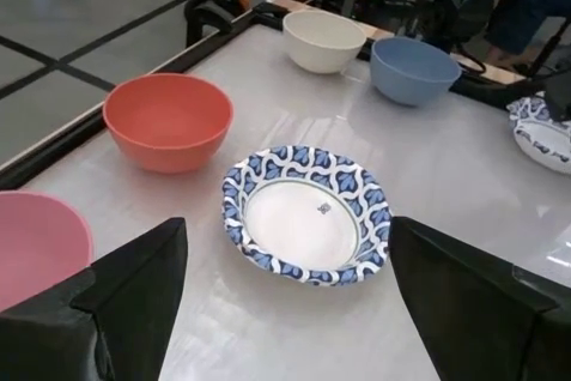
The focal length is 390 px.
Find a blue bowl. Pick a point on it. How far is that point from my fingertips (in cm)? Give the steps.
Where the fingertips would meet: pixel (288, 236), depth ≈ 11.0 cm
Blue bowl: pixel (425, 82), depth ≈ 61.5 cm
Forward = object depth - fingertip depth = 61.5 - 11.0 = 50.5 cm
Right of the fingertips ≈ 26.6 cm
Down from the fingertips ≈ -15.6 cm
Total distance = √(forward² + right² + down²) = √(50.5² + 26.6² + (-15.6)²) = 59.2 cm
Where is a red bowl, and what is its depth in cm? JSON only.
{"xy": [168, 110], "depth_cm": 52.3}
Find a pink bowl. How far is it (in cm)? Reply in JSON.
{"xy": [5, 242], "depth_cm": 34.4}
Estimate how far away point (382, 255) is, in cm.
37.3
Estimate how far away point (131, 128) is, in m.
0.488
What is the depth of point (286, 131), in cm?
58.5
